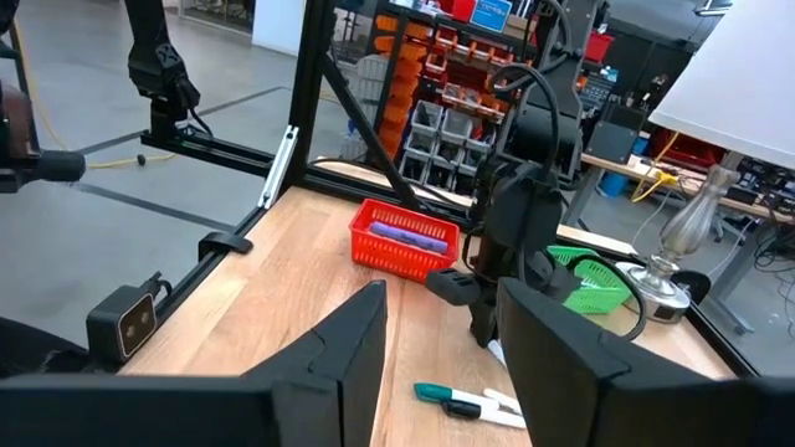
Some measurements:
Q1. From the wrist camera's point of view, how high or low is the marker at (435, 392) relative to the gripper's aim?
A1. down by 233 millimeters

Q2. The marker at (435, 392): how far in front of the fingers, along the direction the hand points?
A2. 211 millimeters

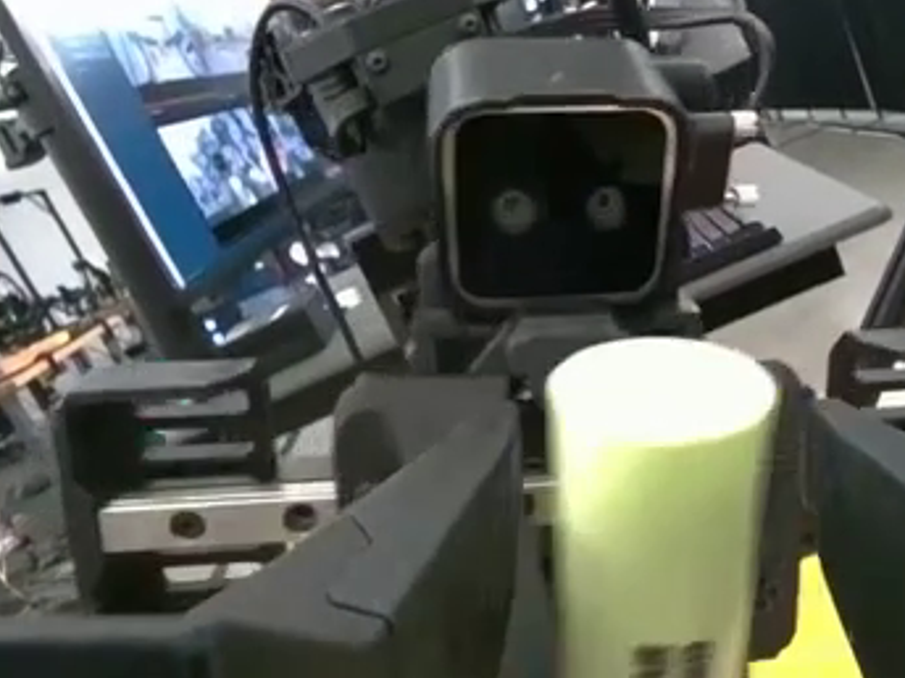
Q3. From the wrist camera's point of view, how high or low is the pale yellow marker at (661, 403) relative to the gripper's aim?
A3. up by 18 millimeters

